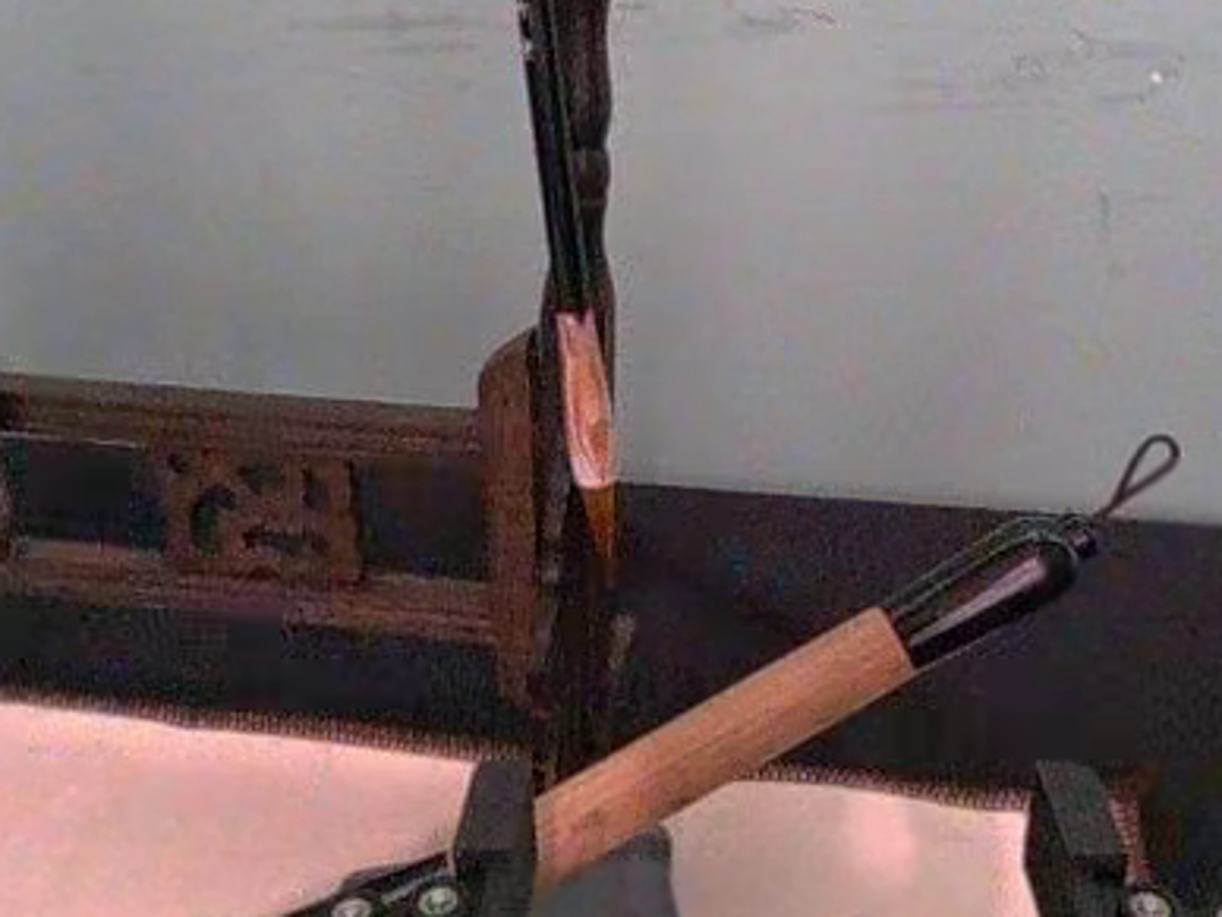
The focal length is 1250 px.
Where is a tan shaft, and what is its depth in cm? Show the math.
Location: (814, 688)
Edges: (691, 709), (731, 780)
Apparent size = √((731 − 691)² + (780 − 709)²) = 81 px
Actual size ≈ 1.3 cm
Distance = focal length × actual size / apparent size = 1250 × 1.3 / 81 = 20.1 cm
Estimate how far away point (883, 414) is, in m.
0.438
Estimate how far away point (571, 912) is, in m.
0.221
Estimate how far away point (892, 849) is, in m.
0.297
